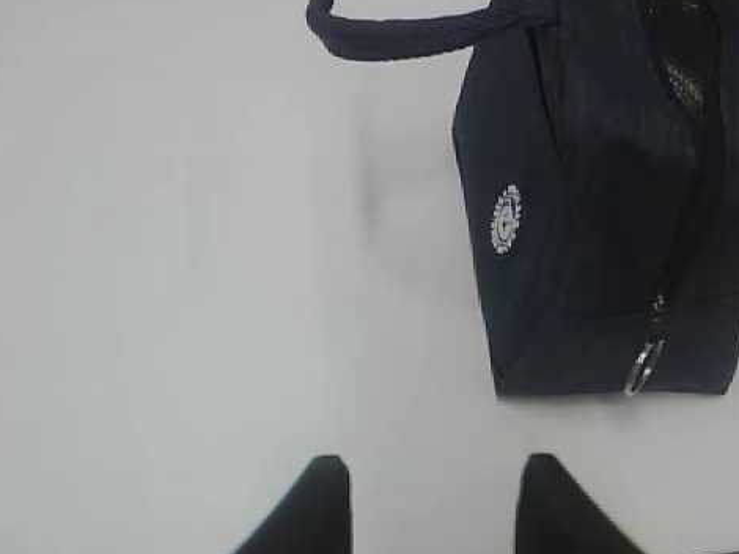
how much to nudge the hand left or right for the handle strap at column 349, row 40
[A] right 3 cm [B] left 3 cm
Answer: B
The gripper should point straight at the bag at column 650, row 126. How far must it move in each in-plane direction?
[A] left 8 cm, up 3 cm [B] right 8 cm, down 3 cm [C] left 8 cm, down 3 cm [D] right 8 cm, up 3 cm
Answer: D
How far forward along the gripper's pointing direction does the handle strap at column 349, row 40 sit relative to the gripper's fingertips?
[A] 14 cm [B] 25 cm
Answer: B
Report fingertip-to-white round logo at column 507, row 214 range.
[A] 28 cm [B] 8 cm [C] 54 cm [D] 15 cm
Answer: A
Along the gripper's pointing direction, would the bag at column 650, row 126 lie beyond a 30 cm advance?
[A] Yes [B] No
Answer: B
